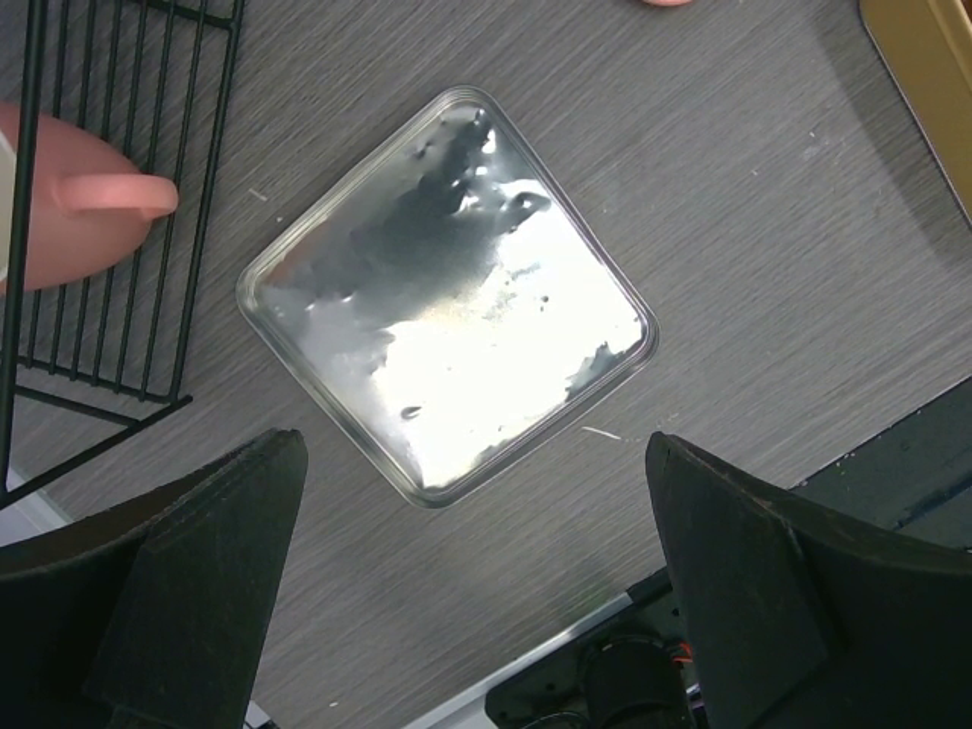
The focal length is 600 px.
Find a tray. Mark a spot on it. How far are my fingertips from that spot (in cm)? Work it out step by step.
Where the fingertips would meet: at (473, 440), depth ~ 14.9 cm
Tray: at (444, 302), depth ~ 34.5 cm
Forward = object depth - fingertip depth = 34.5 - 14.9 = 19.6 cm
Right of the fingertips ~ -2.2 cm
Down from the fingertips ~ -5.5 cm
Distance = sqrt(forward**2 + right**2 + down**2) = sqrt(19.6**2 + (-2.2)**2 + (-5.5)**2) = 20.5 cm
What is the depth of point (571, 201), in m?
0.329
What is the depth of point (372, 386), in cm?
35.9
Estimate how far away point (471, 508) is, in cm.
37.7
